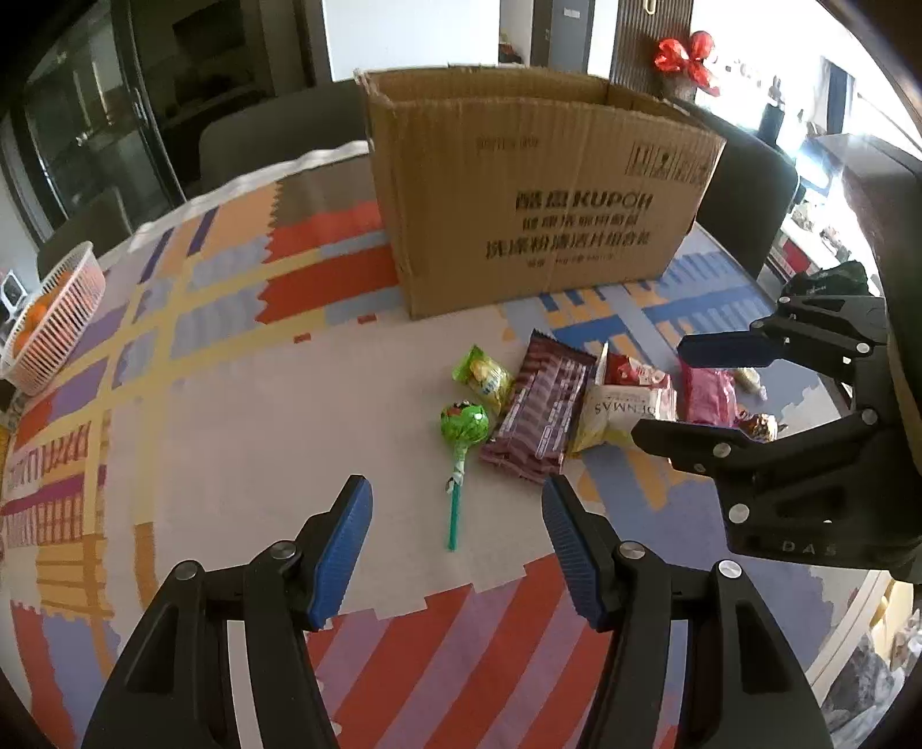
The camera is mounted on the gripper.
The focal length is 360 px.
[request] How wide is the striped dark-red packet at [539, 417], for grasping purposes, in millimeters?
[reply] 41 mm or so.
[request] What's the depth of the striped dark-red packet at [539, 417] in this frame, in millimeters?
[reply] About 194 mm from the camera.
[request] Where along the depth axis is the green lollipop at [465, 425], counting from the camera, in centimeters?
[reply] Roughly 18.0 cm from the viewpoint.
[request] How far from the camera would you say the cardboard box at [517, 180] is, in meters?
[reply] The depth is 0.162 m.
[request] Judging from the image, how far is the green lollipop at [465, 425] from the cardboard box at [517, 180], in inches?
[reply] Close to 5.2 in.
